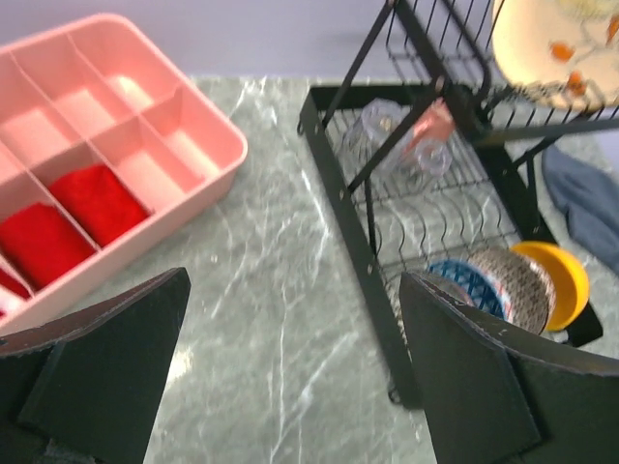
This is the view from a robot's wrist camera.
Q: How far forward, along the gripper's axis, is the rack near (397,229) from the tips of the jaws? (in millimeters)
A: Approx. 259 millimeters.
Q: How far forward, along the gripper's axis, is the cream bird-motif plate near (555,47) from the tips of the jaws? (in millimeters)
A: Approx. 315 millimeters.
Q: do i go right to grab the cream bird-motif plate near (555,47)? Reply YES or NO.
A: YES.
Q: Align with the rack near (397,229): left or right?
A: Right.
